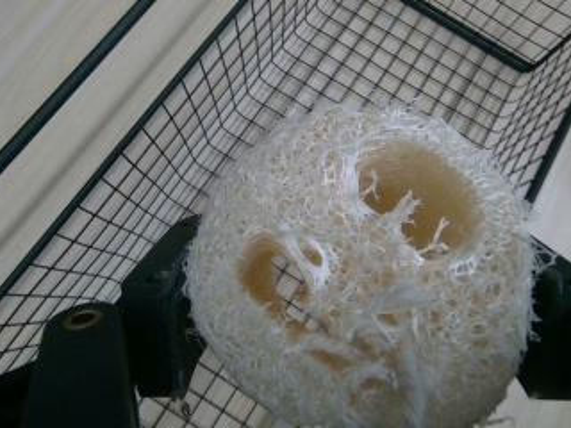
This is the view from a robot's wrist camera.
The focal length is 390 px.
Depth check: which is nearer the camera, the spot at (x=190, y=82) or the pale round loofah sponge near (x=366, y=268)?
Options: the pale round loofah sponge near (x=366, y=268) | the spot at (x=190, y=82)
the pale round loofah sponge near (x=366, y=268)
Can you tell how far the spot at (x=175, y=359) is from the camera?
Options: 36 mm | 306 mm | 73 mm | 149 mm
73 mm
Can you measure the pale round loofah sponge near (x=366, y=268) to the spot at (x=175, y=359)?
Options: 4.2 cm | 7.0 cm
4.2 cm
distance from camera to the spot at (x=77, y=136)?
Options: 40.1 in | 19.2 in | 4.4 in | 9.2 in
9.2 in
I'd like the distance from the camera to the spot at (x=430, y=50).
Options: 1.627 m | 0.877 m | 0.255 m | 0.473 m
0.255 m
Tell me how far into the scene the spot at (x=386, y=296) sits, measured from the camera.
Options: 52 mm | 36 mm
52 mm
